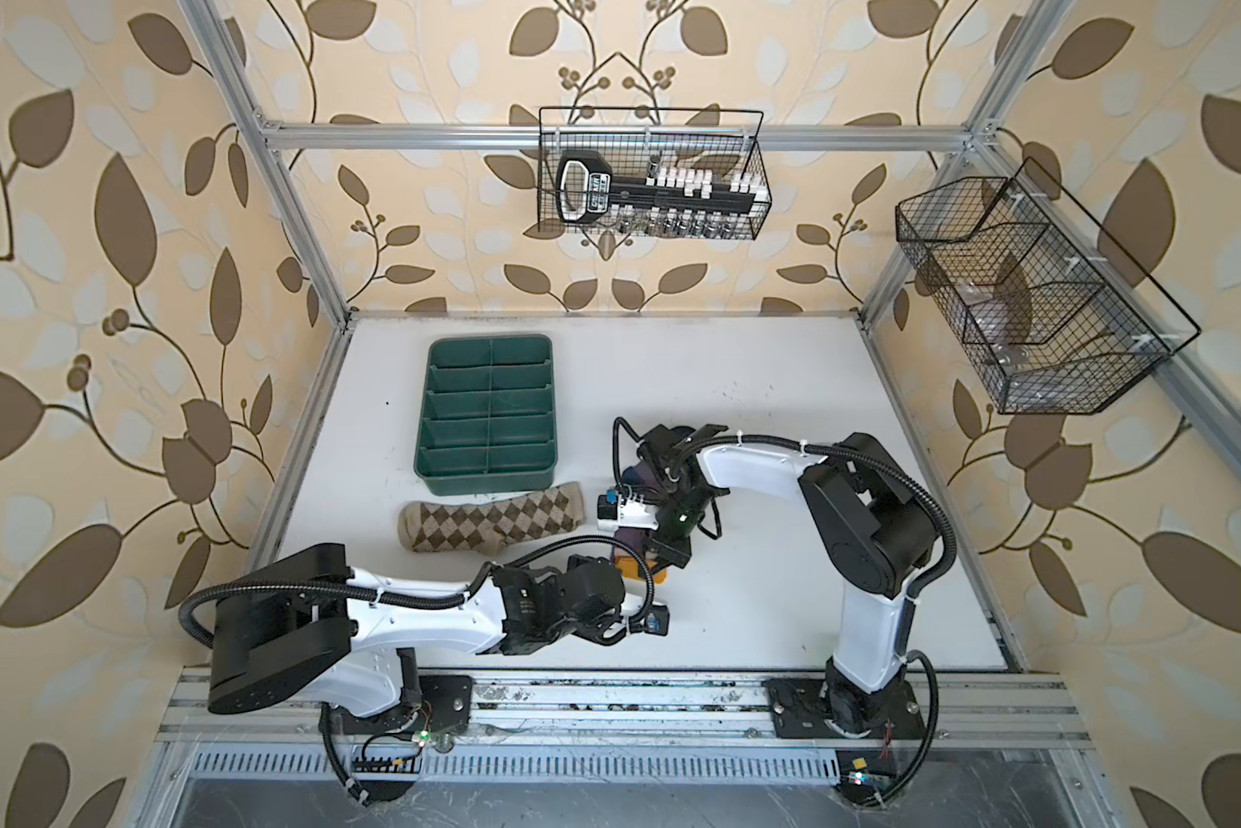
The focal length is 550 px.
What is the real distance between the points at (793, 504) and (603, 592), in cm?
22.4
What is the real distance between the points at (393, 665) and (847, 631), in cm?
51.2
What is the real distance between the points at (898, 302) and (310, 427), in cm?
124.1
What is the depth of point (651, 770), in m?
0.709
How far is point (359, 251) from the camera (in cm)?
113.4
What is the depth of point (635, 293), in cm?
122.3
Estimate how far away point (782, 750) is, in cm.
72.8
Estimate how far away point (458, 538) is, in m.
0.901
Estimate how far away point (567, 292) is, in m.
1.219
